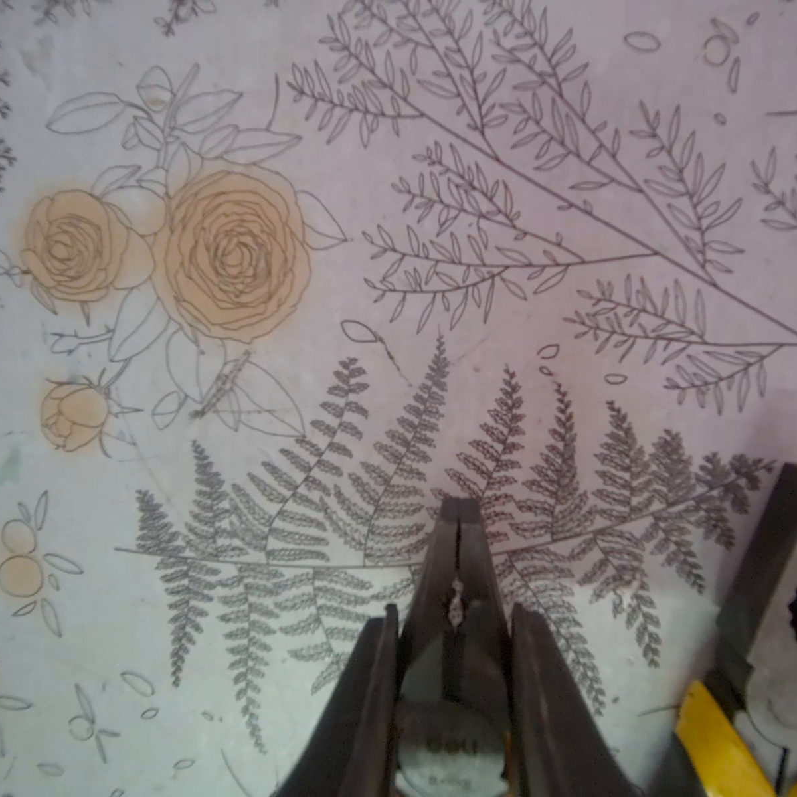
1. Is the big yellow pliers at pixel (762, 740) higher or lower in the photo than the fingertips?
The big yellow pliers at pixel (762, 740) is lower in the photo.
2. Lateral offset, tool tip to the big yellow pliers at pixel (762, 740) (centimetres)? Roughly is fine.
7 cm to the right, approximately.
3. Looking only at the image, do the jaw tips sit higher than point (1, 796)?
Yes.
